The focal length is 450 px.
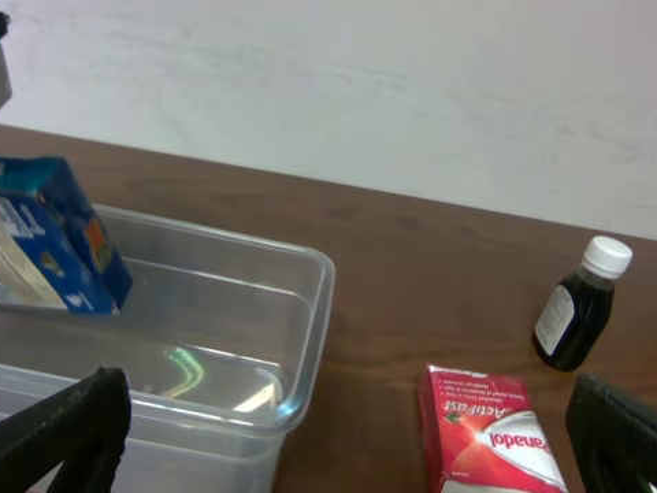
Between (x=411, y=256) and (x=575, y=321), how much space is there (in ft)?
0.60

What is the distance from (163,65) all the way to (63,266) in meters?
0.40

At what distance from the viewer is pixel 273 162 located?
0.60 m

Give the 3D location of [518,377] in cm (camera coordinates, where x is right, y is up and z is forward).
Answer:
(15.1, -10.4, 34.6)

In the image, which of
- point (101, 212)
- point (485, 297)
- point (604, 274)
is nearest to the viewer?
point (101, 212)

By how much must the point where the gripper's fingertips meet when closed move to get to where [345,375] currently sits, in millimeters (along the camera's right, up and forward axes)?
(9, -59, 228)

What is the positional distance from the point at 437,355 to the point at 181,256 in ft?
0.69

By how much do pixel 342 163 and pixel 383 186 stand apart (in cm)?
6.5

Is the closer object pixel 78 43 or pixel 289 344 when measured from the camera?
pixel 289 344

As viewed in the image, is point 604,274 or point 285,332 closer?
point 285,332

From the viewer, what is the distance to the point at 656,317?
1.485ft

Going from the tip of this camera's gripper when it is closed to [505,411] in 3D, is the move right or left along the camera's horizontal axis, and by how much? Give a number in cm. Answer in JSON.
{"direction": "right", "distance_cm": 10.5}

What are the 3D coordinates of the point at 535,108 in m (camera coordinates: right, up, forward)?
(0.261, 0.173, 0.544)

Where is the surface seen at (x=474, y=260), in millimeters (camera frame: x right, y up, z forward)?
(164, -16, 490)

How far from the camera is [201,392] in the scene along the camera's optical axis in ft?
0.95

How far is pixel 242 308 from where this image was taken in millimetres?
301

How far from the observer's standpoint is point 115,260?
10.28 inches

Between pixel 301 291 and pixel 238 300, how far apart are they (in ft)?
0.15

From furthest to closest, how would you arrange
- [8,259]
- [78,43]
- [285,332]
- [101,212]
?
[78,43] > [285,332] > [101,212] > [8,259]

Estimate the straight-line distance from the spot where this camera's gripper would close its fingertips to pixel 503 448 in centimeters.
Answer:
19.4

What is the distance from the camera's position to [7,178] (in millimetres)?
202

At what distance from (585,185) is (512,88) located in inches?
6.90

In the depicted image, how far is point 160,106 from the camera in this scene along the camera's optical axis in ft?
1.89

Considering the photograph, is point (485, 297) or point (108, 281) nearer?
point (108, 281)

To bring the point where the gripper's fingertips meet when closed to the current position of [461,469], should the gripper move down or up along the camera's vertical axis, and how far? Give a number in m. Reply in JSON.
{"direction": "down", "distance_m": 0.084}

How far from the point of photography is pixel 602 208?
0.60 metres

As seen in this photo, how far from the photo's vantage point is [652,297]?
0.48 m
